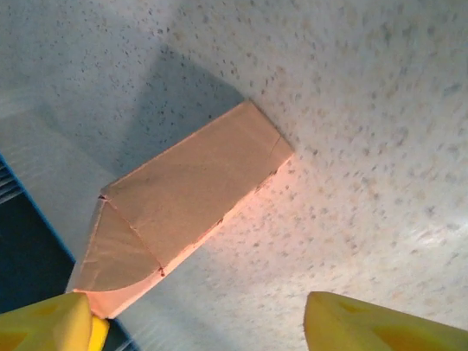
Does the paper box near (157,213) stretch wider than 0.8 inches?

yep

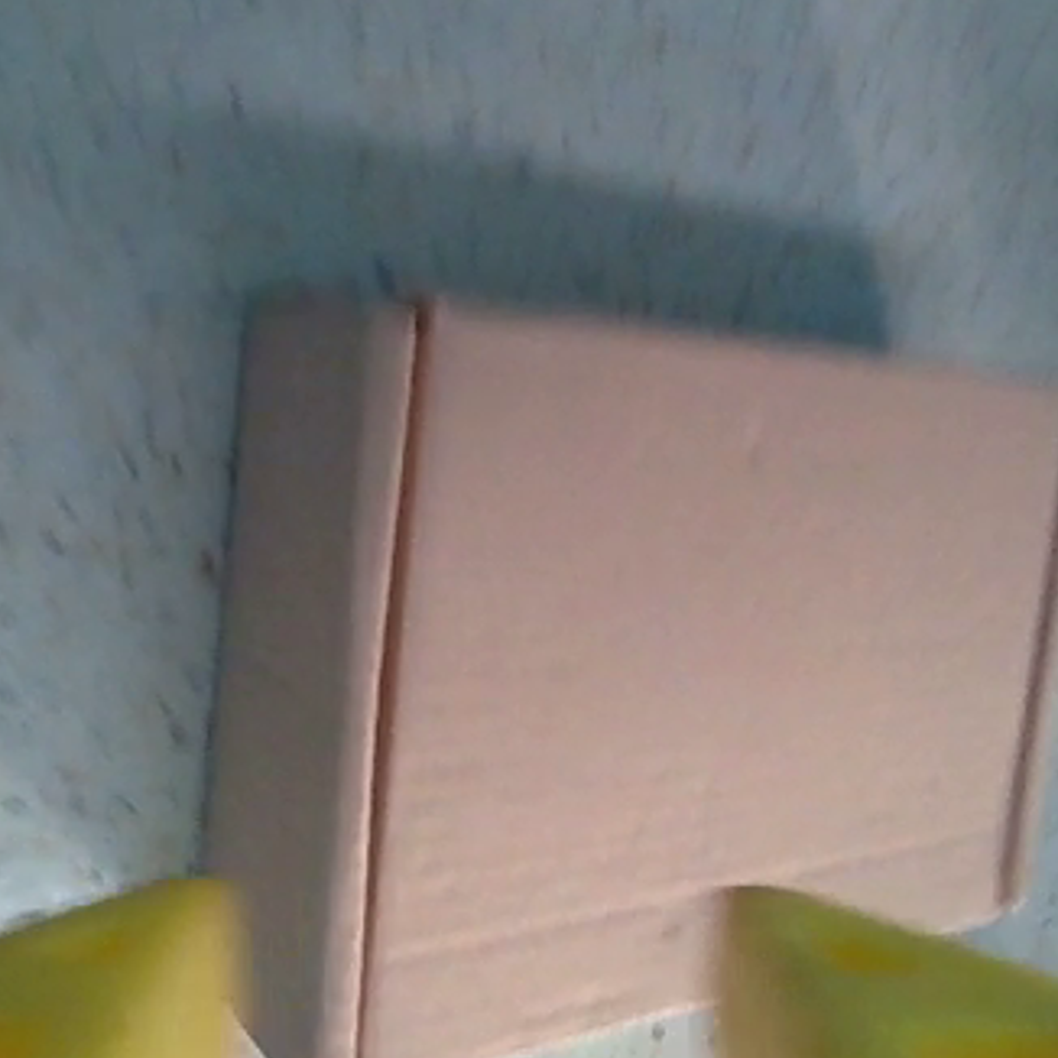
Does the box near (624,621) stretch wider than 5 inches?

nope

